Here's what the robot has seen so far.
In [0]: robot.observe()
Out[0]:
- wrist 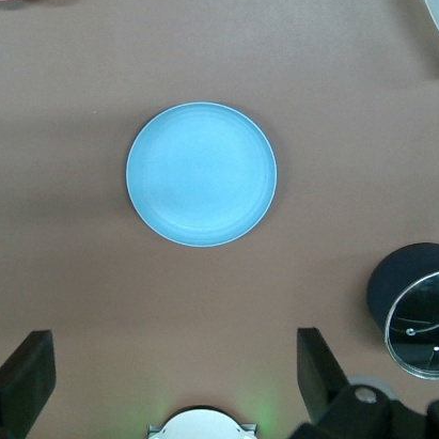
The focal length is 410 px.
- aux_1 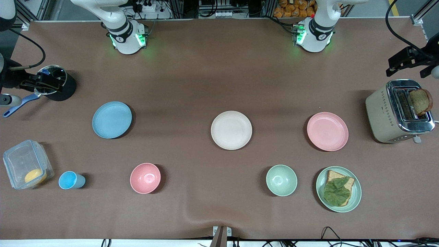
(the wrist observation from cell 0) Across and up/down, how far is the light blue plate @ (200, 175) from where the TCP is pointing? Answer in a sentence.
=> The in-plane displacement between the gripper axis and the light blue plate @ (200, 175) amounts to 0.3 inches right and 0.9 inches up.
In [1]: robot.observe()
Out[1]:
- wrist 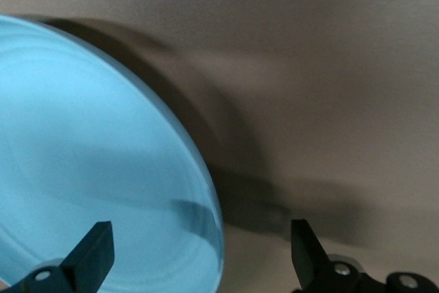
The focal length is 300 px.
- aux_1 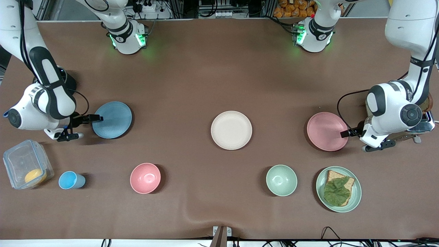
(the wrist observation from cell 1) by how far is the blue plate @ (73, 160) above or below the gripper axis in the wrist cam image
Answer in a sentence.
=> In the wrist camera image, the vertical offset of the blue plate @ (73, 160) from the gripper's pointing line is 1.2 inches up.
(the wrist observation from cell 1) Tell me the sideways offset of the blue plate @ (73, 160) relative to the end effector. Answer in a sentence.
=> The lateral shift required before the jaws line up with the blue plate @ (73, 160) is 3.0 inches left.
